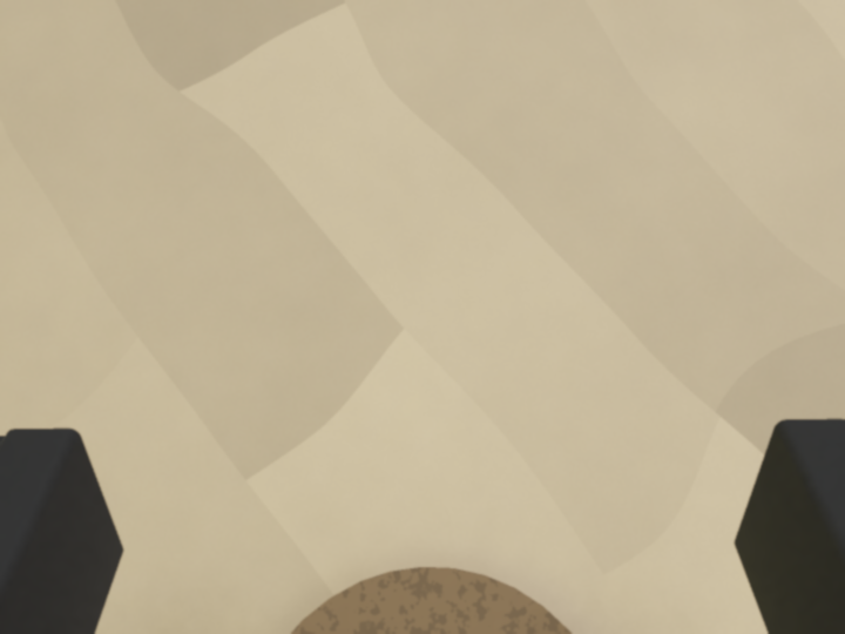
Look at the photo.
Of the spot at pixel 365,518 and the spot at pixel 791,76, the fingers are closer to the spot at pixel 365,518.
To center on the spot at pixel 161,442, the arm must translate left.
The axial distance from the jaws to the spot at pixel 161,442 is 0.08m.
